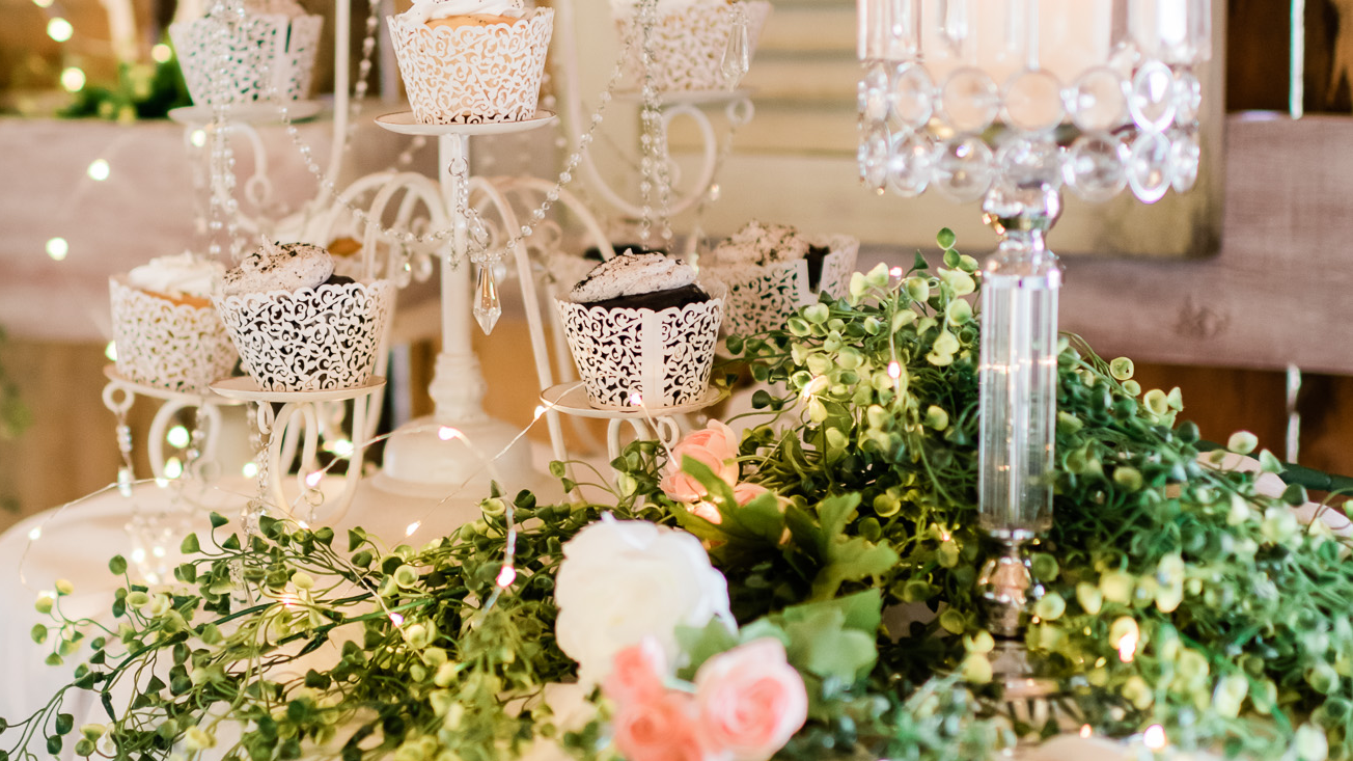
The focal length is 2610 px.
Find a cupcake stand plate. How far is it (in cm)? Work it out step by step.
Position in the image: (633, 415)
Opposite edges: (542, 405), (706, 418)
Apparent size = √((706 − 542)² + (418 − 405)²) = 165 px
Real size ≈ 7.3 cm
Depth = focal length × real size / apparent size = 2610 × 7.3 / 165 = 115.5 cm
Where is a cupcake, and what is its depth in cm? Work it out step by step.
Position in the image: (304, 320)
Opposite edges: (226, 280), (379, 358)
Apparent size = √((379 − 226)² + (358 − 280)²) = 172 px
Real size ≈ 7.6 cm
Depth = focal length × real size / apparent size = 2610 × 7.6 / 172 = 115.3 cm
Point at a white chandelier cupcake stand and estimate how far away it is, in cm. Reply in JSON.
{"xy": [454, 197], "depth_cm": 117.2}
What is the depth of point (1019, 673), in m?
0.97
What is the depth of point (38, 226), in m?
1.66
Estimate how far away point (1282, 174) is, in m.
1.39
